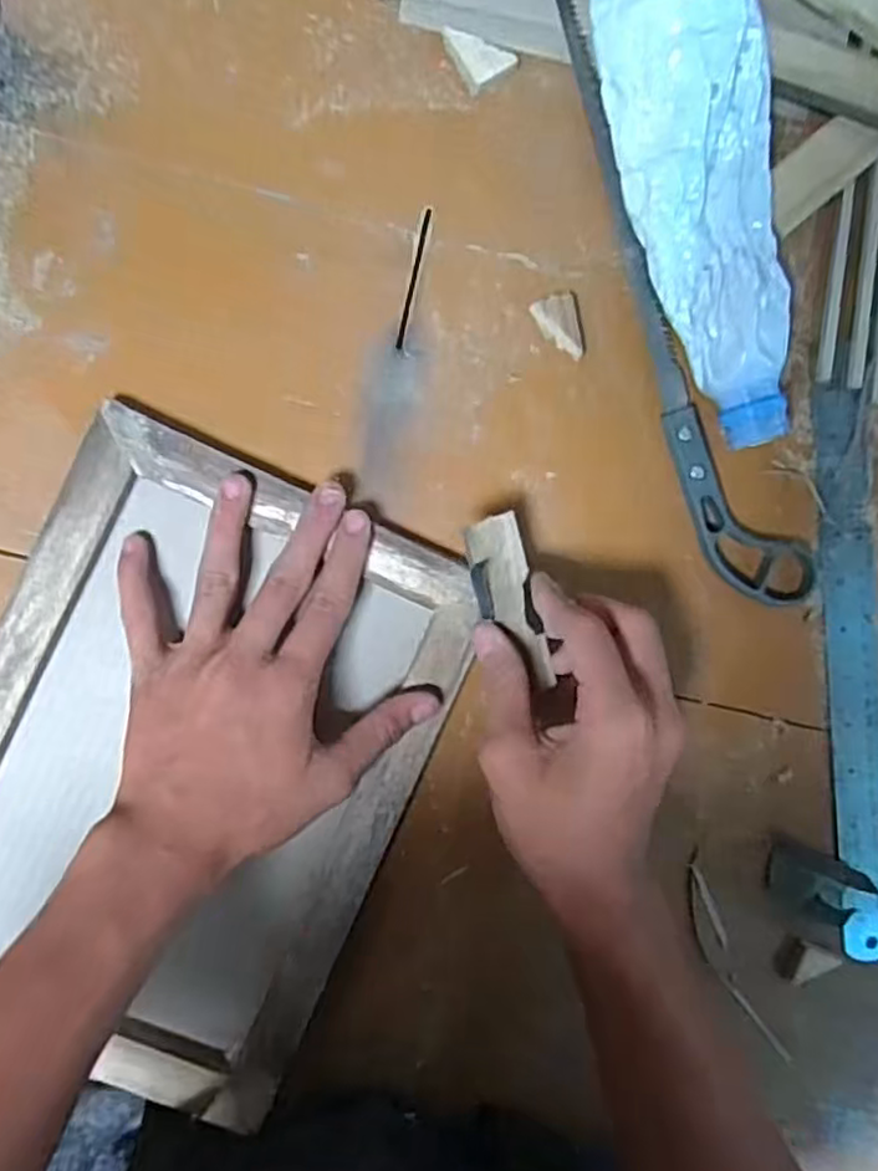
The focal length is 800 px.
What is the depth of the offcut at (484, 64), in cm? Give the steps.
Edges: (442, 29), (482, 88)
True size ≈ 3.4 cm
Apparent size = √((482 − 442)² + (88 − 29)²) = 71 px
Depth = focal length × true size ÷ apparent size = 800 × 3.4 ÷ 71 = 38.3 cm
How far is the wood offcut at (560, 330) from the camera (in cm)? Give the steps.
Edges: (558, 293), (574, 360)
True size ≈ 3.4 cm
Apparent size = √((574 − 558)² + (360 − 293)²) = 69 px
Depth = focal length × true size ÷ apparent size = 800 × 3.4 ÷ 69 = 39.4 cm
